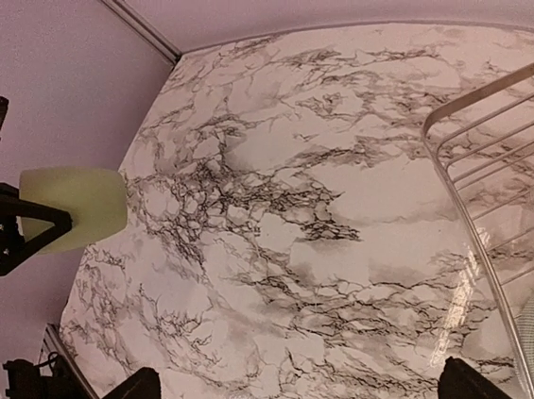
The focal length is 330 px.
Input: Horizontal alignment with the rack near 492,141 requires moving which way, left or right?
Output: right
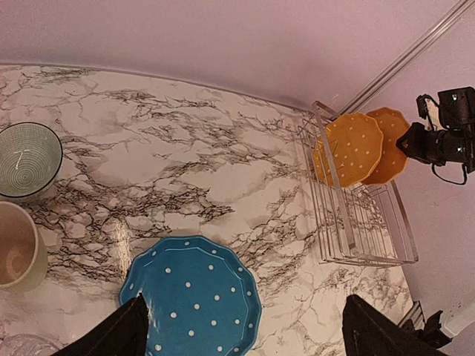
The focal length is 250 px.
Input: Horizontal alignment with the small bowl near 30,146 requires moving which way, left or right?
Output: left
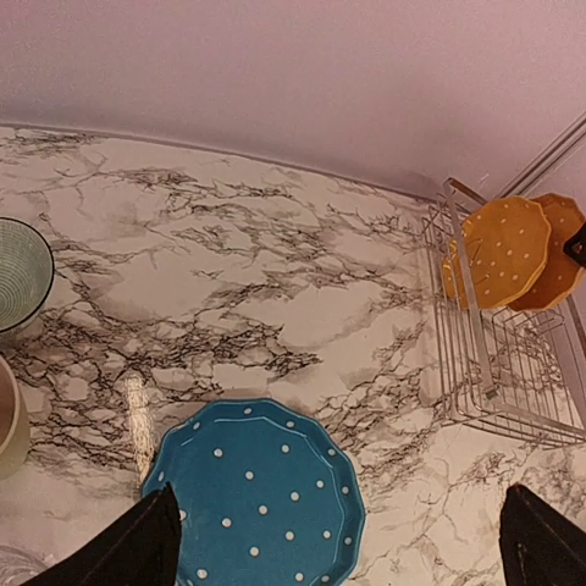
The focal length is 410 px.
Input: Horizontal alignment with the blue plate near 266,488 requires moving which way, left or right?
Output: left
